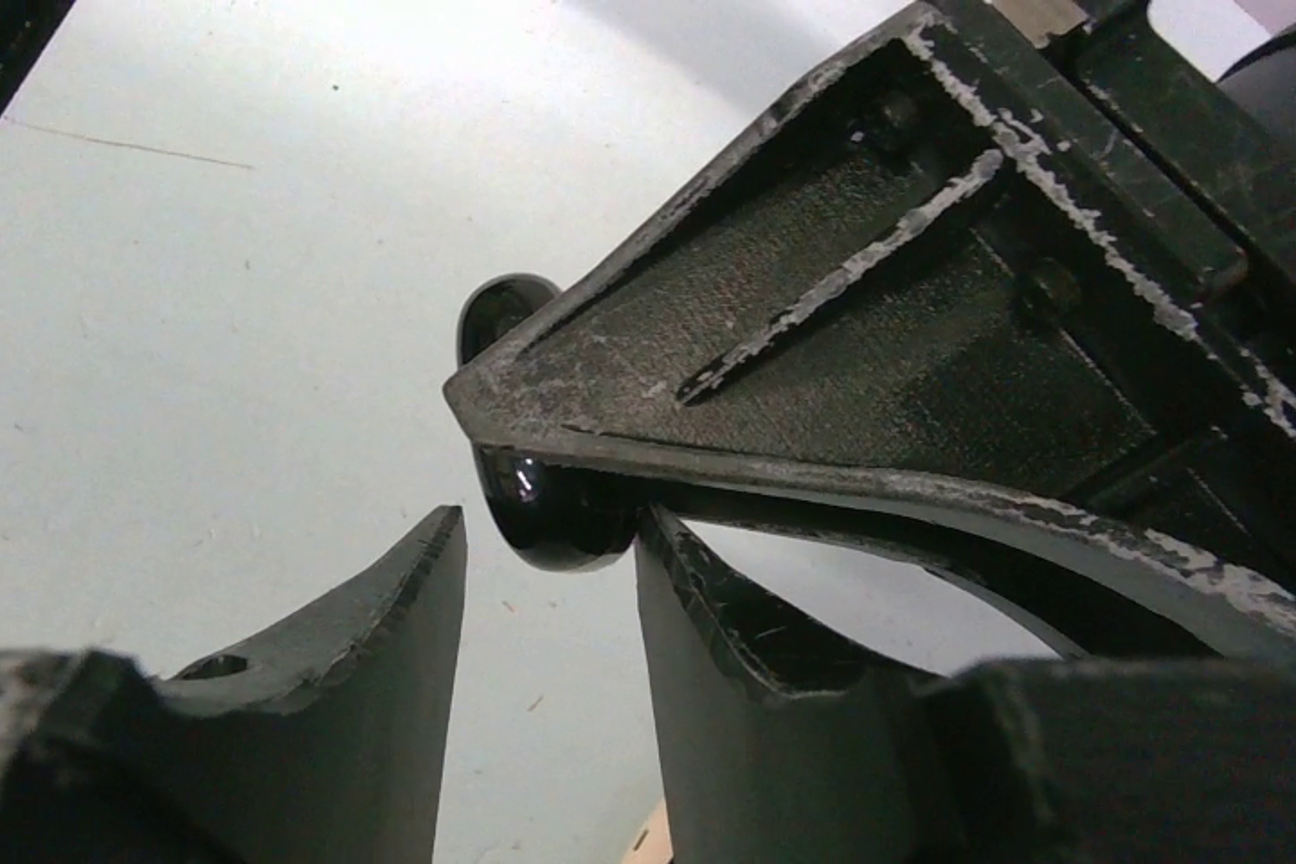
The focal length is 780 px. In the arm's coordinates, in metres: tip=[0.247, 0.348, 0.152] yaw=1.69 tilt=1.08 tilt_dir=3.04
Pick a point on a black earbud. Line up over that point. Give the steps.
Black earbud: pixel (564, 513)
Going straight down, the gripper lands at: (549, 524)
Gap right in the image ≈ -0.008 m
Gap up in the image ≈ 0.001 m
Image right, in the arm's axes = (cos(yaw), sin(yaw)) = (cos(1.69), sin(1.69)) = (-0.119, 0.993)
Image up, in the arm's axes = (-sin(yaw), cos(yaw)) = (-0.993, -0.119)
Move = gap right · image right + gap up · image up = -0.008 · (-0.119, 0.993) + 0.001 · (-0.993, -0.119) = (0.000, -0.008) m
Target = tip + move = (0.247, 0.348) + (0.000, -0.008) = (0.247, 0.340) m
Length of the move = √(0.000² + (-0.008)²) = 0.008 m
Lined up already (within 0.02 m)? 0.008 < 0.02, so yes
